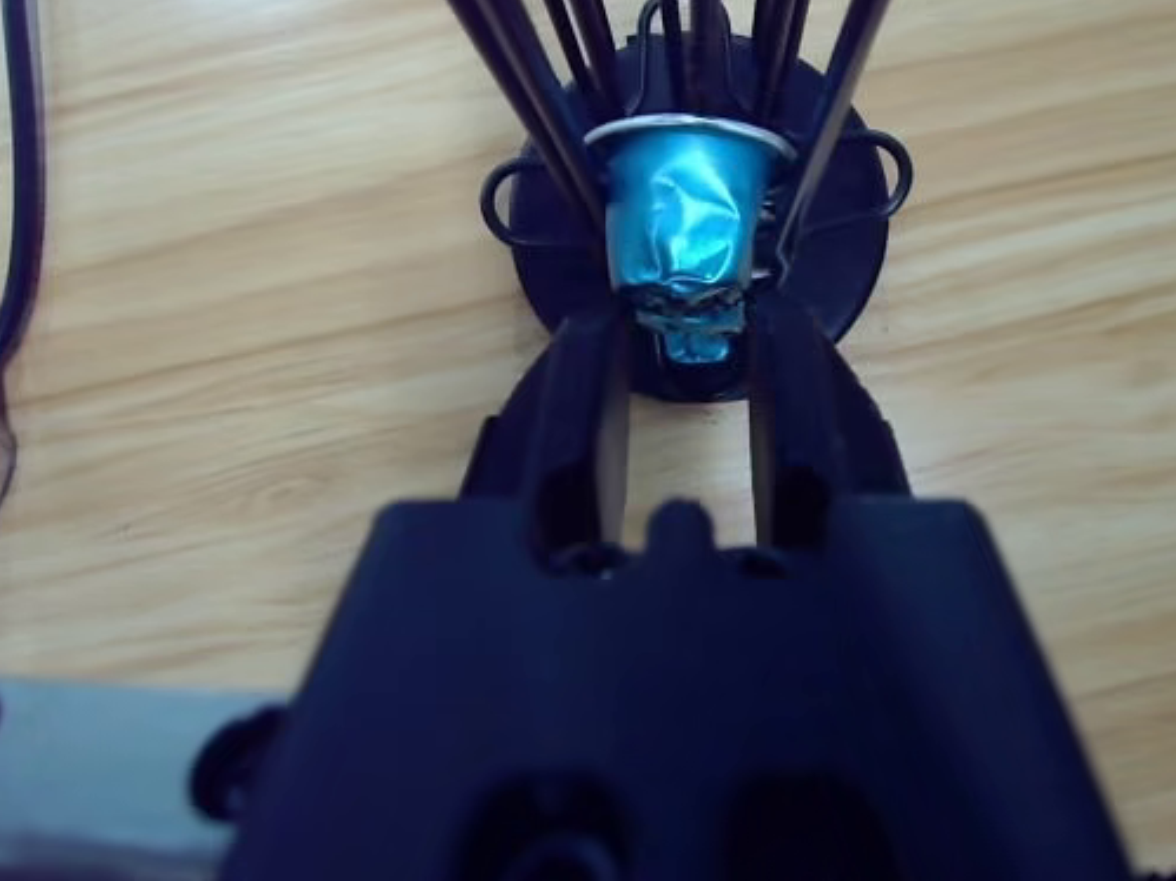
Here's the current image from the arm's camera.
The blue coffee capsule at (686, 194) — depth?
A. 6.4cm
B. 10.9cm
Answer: B
